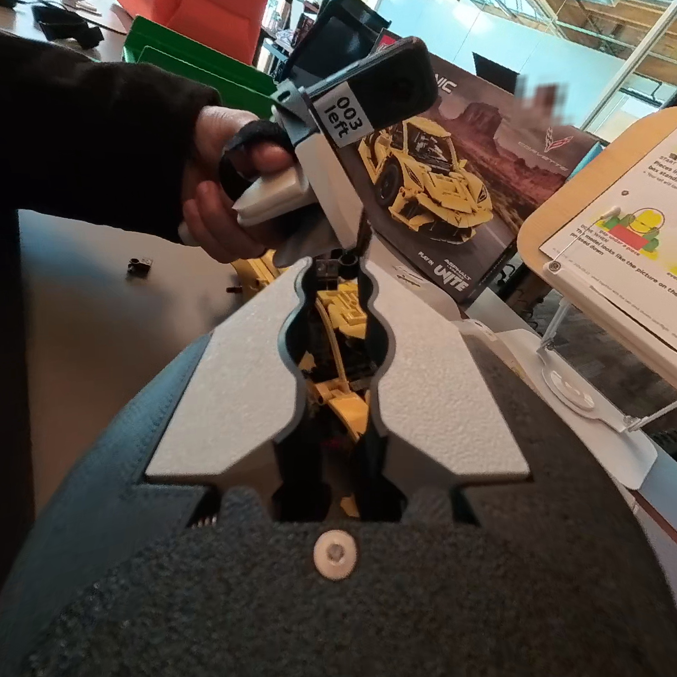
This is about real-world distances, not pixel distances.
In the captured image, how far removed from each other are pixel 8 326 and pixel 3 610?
0.218 meters

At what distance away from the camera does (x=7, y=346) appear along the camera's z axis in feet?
0.665

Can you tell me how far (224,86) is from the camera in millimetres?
505

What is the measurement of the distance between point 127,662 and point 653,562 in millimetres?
69

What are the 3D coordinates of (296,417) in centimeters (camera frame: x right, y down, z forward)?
(-0.8, 1.5, 7.6)

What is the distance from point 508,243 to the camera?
488mm

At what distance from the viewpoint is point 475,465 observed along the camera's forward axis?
6.7cm

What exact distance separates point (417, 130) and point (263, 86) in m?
0.375

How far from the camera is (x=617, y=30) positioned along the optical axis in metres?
3.175

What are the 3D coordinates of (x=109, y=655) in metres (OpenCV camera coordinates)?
(-0.026, 0.035, 0.045)

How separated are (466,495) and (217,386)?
0.053 m

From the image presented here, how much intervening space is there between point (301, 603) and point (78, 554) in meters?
0.034

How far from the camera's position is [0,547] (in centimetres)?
15.1

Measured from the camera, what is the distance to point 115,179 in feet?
0.759

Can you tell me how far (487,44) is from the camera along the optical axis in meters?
3.857

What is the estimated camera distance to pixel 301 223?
0.692ft

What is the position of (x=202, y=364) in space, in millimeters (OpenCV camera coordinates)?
(-32, 5, 88)
